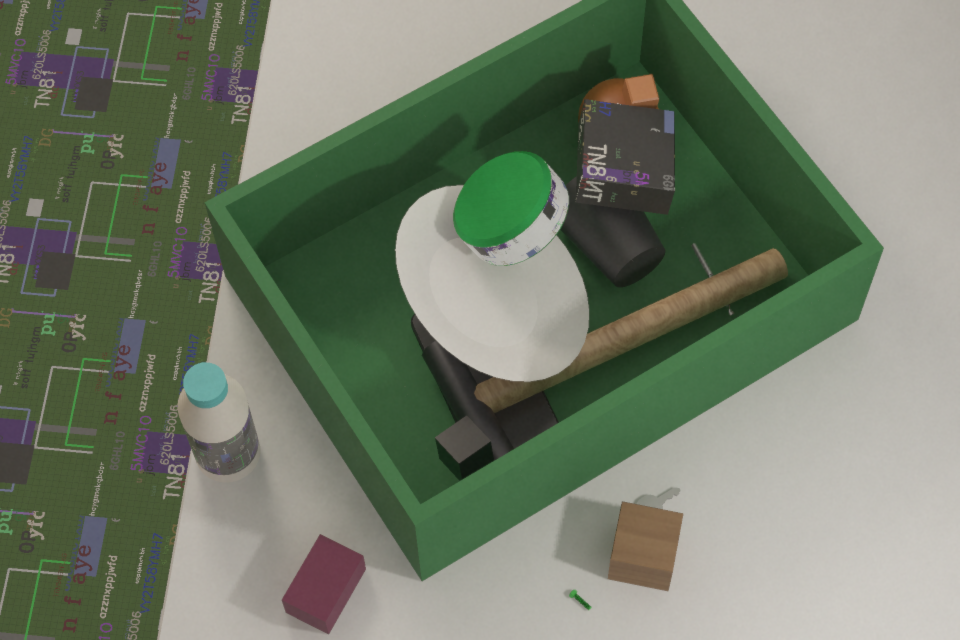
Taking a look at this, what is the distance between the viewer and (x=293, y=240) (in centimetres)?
159.4

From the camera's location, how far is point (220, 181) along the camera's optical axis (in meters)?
2.643

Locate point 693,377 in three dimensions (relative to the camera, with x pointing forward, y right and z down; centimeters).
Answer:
(146.3, 15.5, 4.2)

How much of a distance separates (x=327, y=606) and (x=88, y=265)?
1.238 m

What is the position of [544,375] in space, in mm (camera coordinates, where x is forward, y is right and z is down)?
(1493, 48, 41)

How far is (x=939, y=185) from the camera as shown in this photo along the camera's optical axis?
1.630 metres

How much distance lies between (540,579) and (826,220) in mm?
342

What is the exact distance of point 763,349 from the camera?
150.3cm

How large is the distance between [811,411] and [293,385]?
1.307 feet

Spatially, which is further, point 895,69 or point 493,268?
point 895,69

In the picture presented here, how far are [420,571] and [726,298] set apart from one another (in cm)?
31.8

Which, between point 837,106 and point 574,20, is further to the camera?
point 837,106

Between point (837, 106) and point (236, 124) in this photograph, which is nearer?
point (837, 106)

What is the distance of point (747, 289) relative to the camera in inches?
61.35

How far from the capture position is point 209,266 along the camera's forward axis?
2.588m

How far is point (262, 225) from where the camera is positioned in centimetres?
154.7

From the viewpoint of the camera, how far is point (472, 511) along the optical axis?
1426 millimetres
